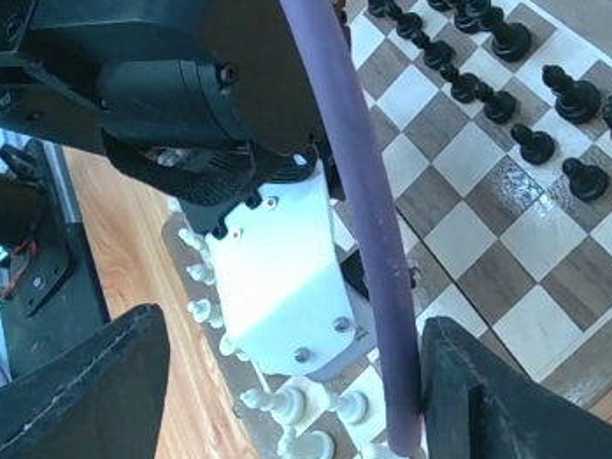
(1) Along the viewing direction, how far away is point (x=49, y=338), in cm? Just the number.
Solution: 62.5
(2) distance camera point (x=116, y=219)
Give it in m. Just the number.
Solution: 0.622
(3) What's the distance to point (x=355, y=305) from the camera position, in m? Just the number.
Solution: 0.269
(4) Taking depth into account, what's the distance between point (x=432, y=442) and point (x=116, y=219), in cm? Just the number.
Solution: 53.1
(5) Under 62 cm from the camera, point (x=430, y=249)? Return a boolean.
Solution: True
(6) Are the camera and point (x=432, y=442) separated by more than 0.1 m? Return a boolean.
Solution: True
